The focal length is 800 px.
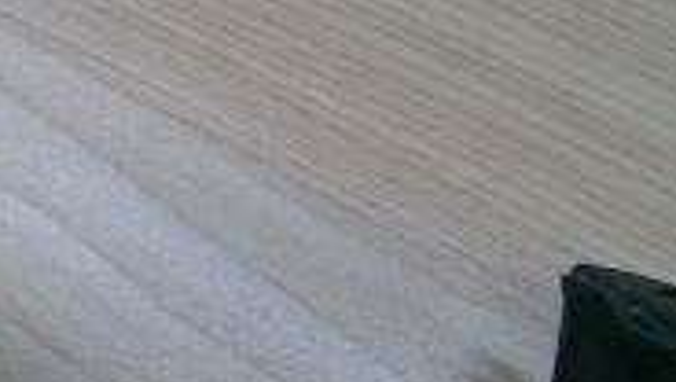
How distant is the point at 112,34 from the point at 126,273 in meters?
0.046

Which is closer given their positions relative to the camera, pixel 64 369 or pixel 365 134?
pixel 64 369

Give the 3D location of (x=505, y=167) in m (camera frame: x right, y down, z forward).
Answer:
(0.025, -0.003, 0.132)

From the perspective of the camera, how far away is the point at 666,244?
12.9 cm

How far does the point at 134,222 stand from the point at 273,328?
26 mm

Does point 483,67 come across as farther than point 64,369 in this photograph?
Yes

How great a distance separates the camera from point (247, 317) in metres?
0.110

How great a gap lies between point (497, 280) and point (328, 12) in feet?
0.183

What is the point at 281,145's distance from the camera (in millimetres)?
127

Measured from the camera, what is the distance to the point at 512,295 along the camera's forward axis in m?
0.119

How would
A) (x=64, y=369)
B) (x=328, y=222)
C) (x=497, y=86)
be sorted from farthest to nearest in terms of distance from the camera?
(x=497, y=86)
(x=328, y=222)
(x=64, y=369)

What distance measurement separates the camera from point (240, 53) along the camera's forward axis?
0.136 meters

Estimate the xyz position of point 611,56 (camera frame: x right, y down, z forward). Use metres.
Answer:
(0.045, -0.022, 0.149)

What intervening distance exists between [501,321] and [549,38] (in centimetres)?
5.6

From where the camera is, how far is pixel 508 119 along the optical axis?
137 millimetres

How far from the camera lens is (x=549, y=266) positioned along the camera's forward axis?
123 mm

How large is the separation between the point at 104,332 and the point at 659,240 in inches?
3.25

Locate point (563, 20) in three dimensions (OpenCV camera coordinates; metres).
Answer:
(0.038, -0.029, 0.152)

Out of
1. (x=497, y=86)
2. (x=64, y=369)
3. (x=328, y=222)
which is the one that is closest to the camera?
(x=64, y=369)

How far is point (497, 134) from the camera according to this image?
13.5cm

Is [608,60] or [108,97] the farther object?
[608,60]

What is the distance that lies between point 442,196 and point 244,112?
1.32 inches

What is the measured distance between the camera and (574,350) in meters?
0.091
